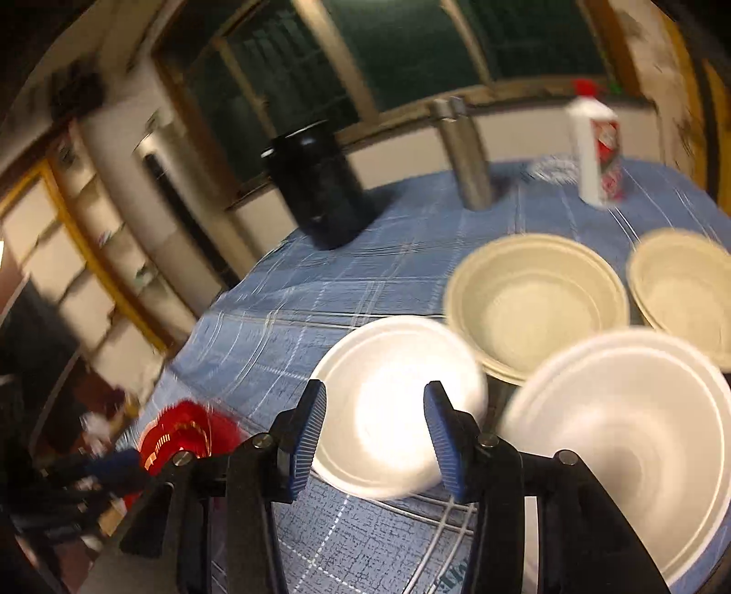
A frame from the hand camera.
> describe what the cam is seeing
A black two-finger gripper is over a table with a blue patterned cloth, with white and beige bowls in front of it, a few containers at the back and windows behind.
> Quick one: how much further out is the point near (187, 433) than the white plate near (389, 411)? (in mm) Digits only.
69
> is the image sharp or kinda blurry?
somewhat blurry, especially at the edges
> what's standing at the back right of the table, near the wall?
white bottle with a red cap
